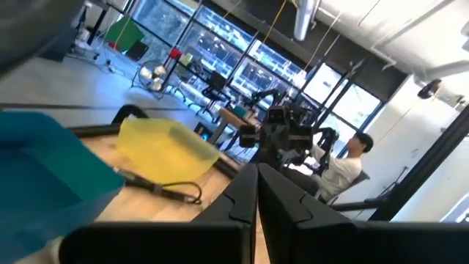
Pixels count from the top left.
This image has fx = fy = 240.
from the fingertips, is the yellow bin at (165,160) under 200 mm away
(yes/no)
No
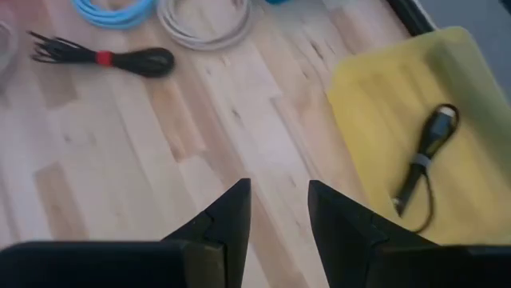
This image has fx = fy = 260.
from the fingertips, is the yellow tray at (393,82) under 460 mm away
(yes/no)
Yes
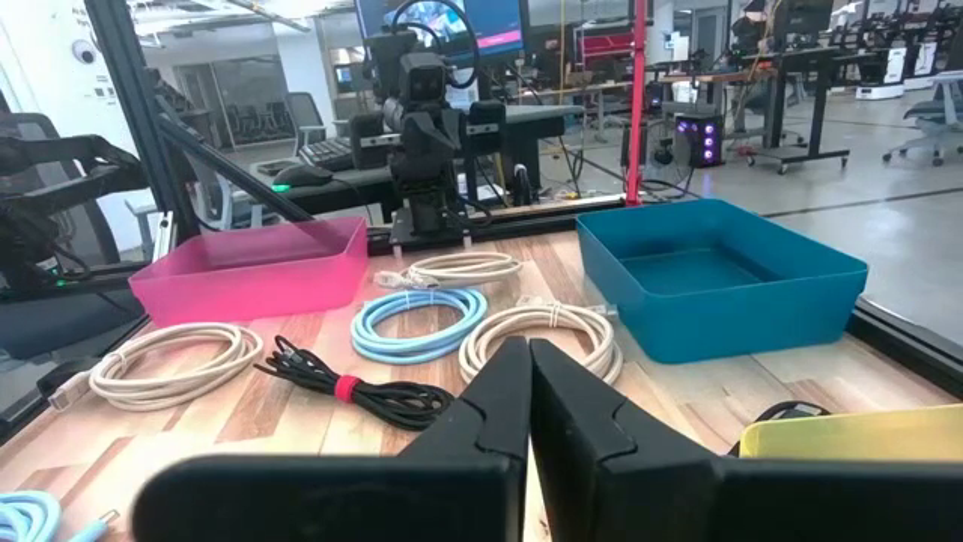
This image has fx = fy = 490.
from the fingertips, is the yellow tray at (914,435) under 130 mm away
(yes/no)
No
